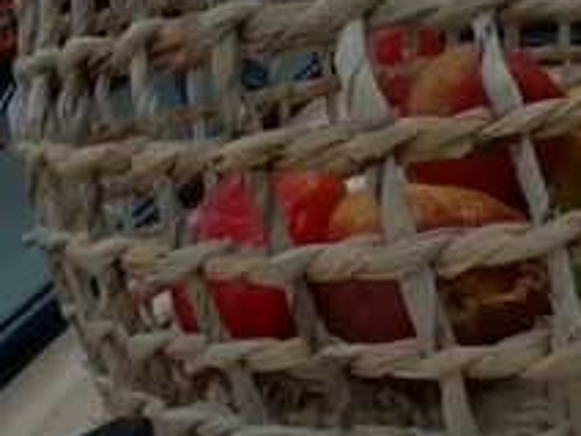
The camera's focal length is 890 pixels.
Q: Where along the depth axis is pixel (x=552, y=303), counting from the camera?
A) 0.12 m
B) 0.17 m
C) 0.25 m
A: B)
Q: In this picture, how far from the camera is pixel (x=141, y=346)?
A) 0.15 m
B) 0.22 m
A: B)
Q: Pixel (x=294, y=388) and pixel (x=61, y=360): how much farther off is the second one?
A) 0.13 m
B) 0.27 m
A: B)
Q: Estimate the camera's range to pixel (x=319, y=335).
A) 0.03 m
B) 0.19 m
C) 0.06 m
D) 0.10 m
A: B)
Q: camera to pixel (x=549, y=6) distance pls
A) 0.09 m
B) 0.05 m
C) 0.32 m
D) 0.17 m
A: D)
